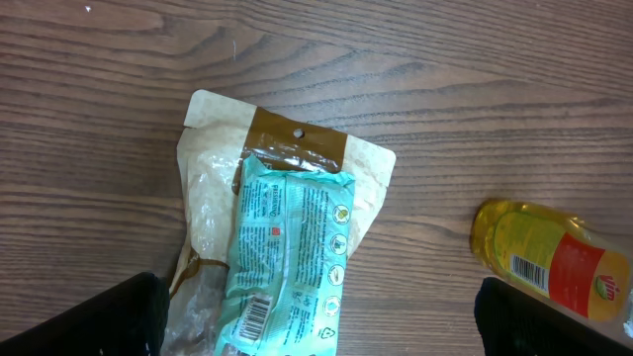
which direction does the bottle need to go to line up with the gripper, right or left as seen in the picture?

Left.

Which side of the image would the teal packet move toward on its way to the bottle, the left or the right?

Right.

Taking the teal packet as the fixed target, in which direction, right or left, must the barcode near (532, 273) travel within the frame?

Left.

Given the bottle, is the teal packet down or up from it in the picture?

Down.

